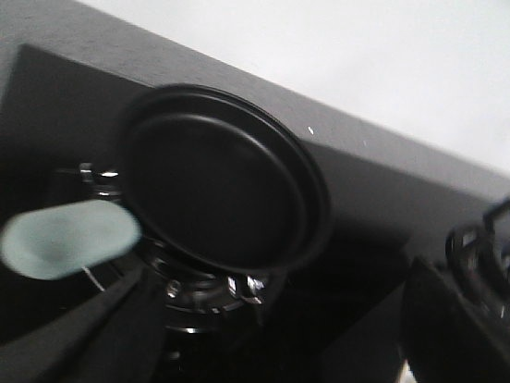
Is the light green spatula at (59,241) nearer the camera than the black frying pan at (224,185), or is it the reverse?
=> The light green spatula
